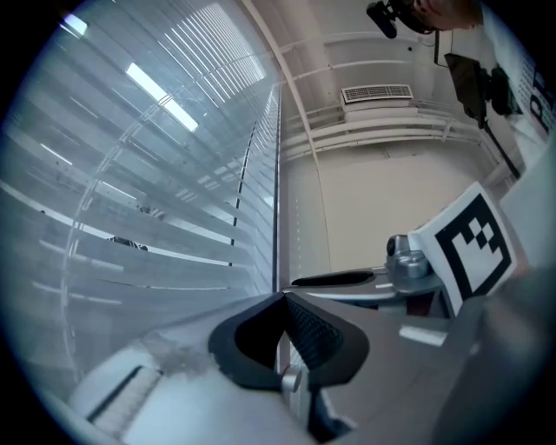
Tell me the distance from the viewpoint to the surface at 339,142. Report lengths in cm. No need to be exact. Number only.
155
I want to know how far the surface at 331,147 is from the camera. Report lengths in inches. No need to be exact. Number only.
64
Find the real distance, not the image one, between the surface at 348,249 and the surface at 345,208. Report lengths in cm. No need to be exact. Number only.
53
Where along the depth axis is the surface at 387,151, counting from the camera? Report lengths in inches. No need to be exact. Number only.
63
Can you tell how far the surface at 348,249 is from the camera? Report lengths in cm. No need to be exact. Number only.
139
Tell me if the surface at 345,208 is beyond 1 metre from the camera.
Yep.
